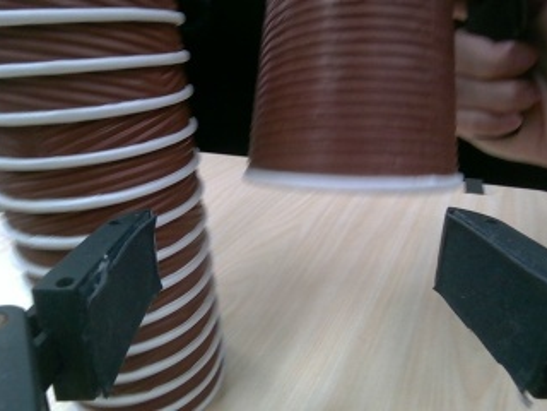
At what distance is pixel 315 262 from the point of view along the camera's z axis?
0.323m

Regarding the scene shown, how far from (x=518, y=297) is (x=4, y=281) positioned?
37.6 cm

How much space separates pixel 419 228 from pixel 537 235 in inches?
4.08

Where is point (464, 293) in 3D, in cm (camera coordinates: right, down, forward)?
(4.6, 2.1, 9.1)

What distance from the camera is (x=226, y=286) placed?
296 mm

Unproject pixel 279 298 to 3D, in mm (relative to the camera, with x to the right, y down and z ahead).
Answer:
(4, 70, 279)

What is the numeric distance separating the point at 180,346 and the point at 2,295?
21.8cm

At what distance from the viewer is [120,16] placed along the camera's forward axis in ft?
0.387

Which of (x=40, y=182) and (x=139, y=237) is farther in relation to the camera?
(x=40, y=182)

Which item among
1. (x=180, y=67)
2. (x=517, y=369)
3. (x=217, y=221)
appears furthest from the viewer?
(x=217, y=221)

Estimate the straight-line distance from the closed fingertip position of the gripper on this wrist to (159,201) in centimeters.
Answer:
6.2

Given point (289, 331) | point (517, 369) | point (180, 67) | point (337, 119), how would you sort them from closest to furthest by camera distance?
point (517, 369) < point (337, 119) < point (180, 67) < point (289, 331)

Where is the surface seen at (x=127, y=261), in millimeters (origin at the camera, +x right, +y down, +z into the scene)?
(-33, 13, 82)

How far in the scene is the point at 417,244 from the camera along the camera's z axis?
34.4cm

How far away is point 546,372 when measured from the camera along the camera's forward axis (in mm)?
69

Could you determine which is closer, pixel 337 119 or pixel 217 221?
pixel 337 119

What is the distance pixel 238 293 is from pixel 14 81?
8.28 inches

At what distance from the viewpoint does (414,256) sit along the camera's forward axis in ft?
1.070

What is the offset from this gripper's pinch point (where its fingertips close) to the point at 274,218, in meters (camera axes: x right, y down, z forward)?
(-0.005, 0.006, 0.292)

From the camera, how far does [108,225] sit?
0.295 feet

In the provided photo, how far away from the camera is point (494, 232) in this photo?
0.282 ft

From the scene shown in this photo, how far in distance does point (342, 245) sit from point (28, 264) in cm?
25.9

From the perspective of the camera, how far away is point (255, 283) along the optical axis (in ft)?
0.978

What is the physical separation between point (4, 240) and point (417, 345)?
41.0 cm

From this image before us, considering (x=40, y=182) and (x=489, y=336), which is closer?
(x=489, y=336)

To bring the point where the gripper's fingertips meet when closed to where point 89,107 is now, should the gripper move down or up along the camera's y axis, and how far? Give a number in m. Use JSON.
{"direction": "up", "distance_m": 0.040}

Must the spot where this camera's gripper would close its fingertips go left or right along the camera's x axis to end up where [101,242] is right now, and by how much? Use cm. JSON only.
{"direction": "left", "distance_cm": 4.4}
